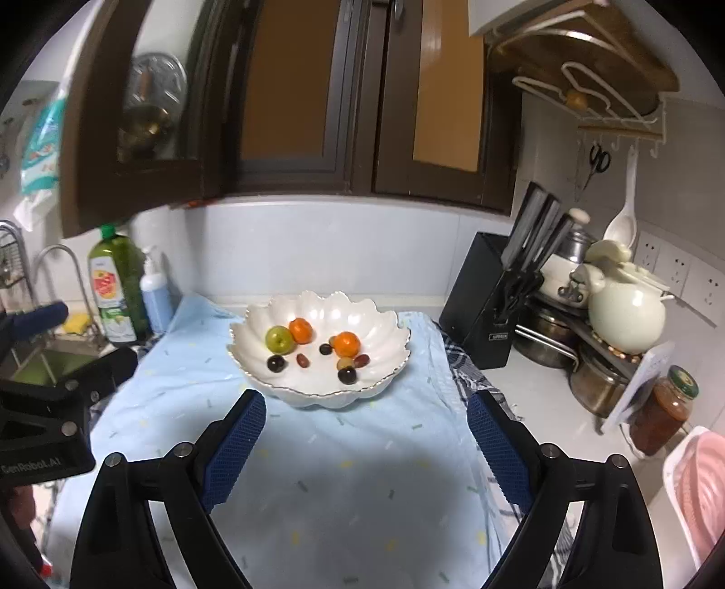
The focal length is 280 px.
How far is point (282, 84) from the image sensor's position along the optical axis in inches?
18.25

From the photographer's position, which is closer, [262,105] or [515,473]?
[515,473]

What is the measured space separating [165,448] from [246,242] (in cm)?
38.5

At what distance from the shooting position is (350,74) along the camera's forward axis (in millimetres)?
463

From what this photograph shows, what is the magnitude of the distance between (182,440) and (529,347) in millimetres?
625

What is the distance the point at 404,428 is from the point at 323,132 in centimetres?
61.4

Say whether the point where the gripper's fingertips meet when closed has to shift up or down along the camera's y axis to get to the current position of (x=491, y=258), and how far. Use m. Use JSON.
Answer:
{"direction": "up", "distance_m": 0.119}

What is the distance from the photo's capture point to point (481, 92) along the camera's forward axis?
475 millimetres

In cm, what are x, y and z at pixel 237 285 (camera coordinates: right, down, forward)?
(-26.3, -5.3, 52.4)

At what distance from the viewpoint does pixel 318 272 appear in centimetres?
54.2

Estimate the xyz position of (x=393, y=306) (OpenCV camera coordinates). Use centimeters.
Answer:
(5.8, -1.2, 59.0)

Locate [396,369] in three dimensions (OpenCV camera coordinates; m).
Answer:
(0.040, 0.078, 0.369)

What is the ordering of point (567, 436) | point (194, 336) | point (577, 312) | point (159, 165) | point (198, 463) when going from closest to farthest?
point (198, 463), point (159, 165), point (567, 436), point (577, 312), point (194, 336)

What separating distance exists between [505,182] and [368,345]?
0.510 m

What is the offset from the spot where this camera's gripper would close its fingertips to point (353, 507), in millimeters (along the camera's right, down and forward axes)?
(-15, 168, 111)

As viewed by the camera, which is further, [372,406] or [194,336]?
[194,336]

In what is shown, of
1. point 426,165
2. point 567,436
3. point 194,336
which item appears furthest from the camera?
point 426,165

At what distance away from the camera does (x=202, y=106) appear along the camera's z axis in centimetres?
32.3

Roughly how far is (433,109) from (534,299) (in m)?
0.459

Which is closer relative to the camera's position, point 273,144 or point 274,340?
point 274,340

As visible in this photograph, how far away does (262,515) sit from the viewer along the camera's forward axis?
215 millimetres

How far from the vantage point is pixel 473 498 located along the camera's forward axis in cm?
24.2

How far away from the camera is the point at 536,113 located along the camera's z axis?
1.436ft

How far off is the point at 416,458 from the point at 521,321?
14.22 inches

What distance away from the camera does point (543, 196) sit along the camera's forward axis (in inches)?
11.15

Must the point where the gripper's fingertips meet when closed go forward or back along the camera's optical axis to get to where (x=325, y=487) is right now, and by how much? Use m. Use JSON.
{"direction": "forward", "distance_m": 0.129}

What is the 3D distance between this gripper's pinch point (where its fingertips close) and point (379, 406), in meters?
0.266
